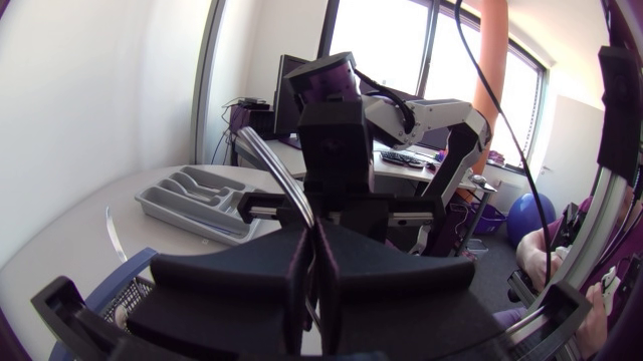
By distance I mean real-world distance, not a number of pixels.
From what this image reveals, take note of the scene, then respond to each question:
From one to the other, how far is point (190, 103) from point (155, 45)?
0.476 metres

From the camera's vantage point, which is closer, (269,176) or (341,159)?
(341,159)

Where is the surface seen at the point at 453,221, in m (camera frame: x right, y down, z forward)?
(1.042, 0.426, 1.408)

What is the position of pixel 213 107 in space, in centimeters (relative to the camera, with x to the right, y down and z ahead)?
(-68.1, -38.5, 144.0)

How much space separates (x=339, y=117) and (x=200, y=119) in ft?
2.938

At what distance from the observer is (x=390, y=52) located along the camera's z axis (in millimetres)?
2131

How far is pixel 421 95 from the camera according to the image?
2.236m

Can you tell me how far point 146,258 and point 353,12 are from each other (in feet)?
8.388

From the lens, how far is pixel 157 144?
90.7 cm

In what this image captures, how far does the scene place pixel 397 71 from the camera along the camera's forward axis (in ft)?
7.188

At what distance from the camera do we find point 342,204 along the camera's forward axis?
0.498 feet

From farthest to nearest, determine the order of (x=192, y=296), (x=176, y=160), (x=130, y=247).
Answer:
(x=176, y=160) → (x=130, y=247) → (x=192, y=296)

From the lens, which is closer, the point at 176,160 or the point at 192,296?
the point at 192,296

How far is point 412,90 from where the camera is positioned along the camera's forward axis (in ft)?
7.399

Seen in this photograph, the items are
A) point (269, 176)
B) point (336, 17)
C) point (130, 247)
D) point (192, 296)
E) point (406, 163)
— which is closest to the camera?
point (192, 296)

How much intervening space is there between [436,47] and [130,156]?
287.7 centimetres

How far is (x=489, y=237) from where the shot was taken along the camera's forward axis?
198.7cm

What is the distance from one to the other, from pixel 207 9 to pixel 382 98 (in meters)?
1.301

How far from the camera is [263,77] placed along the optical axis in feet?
6.846

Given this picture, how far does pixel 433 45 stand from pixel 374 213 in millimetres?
2729

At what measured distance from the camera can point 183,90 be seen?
3.386ft

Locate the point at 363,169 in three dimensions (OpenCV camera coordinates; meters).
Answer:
(0.036, 0.005, 0.159)

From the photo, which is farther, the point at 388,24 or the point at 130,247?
the point at 388,24
